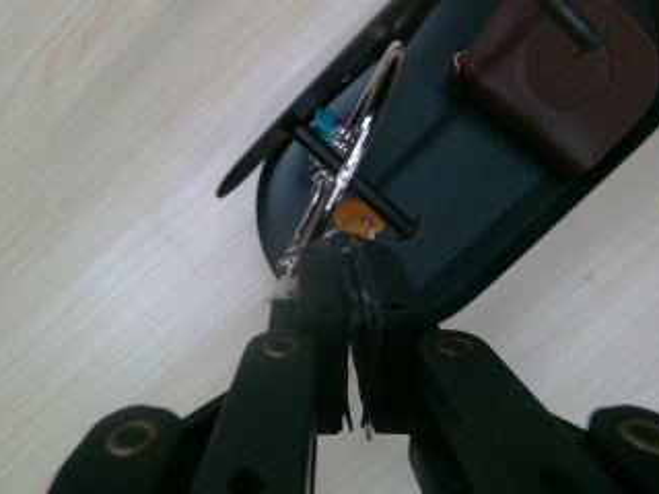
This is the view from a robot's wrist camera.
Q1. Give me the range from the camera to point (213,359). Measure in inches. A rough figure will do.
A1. Estimated at 11 inches.

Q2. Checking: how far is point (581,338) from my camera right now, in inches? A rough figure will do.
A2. I'd say 12 inches.

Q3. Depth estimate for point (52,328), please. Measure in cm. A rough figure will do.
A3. The camera is 28 centimetres from point (52,328).

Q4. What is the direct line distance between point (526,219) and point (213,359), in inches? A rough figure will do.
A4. Just about 9 inches.

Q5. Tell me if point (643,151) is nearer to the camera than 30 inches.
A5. Yes.

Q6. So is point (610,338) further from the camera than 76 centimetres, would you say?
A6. No.

